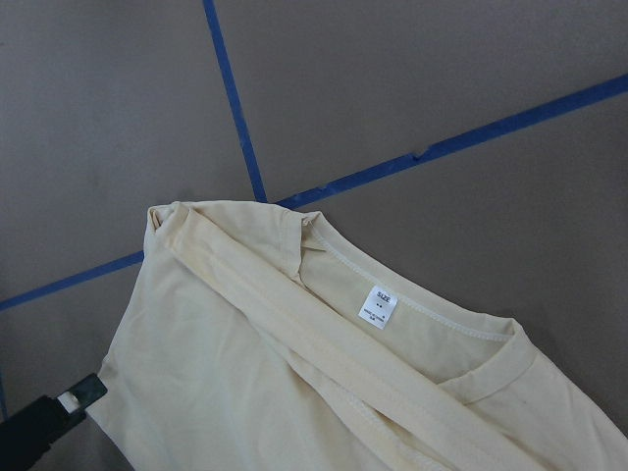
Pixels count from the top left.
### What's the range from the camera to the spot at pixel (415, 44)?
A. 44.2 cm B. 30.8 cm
B

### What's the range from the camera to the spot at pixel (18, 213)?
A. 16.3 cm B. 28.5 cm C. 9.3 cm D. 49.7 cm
D

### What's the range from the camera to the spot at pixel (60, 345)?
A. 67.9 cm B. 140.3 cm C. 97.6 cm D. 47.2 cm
D

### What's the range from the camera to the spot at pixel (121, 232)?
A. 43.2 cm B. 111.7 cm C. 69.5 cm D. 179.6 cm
A

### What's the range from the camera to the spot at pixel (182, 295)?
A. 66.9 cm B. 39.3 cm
B

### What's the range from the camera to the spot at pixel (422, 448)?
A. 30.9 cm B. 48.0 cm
A

